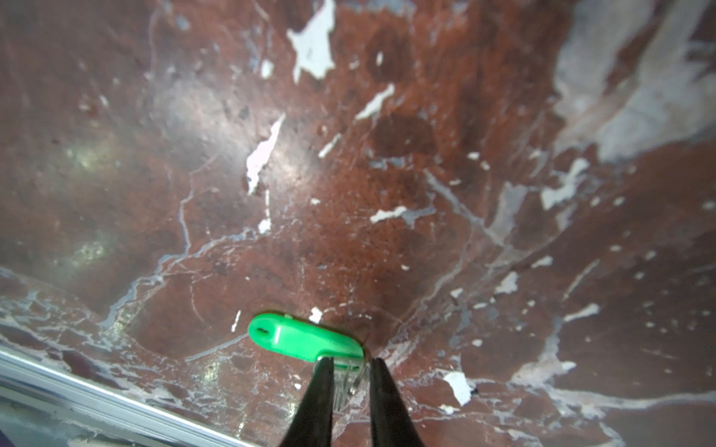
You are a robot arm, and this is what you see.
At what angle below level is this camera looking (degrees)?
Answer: 57
